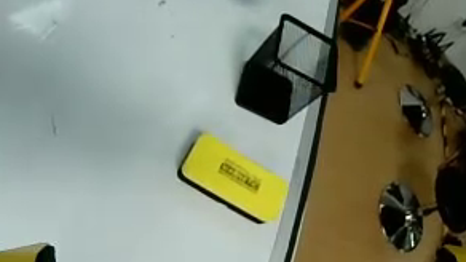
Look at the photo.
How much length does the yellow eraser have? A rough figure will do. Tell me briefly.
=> The maximum extent of the yellow eraser is roughly 11 cm.
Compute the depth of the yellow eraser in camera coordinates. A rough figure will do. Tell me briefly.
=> The camera sees the yellow eraser at a depth of 33 cm.
